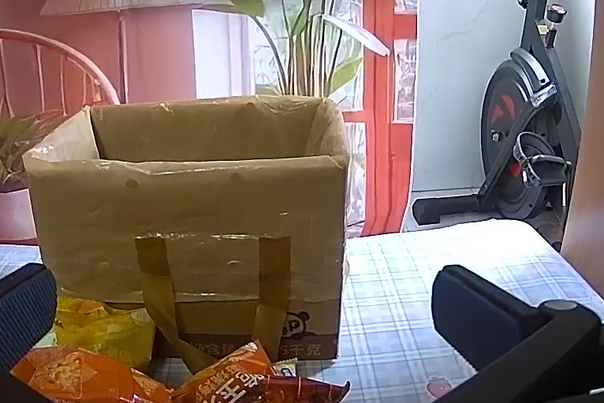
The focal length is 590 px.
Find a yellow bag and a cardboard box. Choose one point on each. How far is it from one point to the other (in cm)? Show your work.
Yellow bag: pixel (121, 335), depth ≈ 50.7 cm
Cardboard box: pixel (226, 189), depth ≈ 49.8 cm
Difference across the image ≈ 16.8 cm
Depth difference = 50.7 - 49.8 = 0.9 cm
Total distance = √(difference across the image² + depth difference²) = √(16.8² + 0.9²) = 16.8 cm
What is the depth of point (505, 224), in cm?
79.4
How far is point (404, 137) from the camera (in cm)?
101.7
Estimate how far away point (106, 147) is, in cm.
70.9
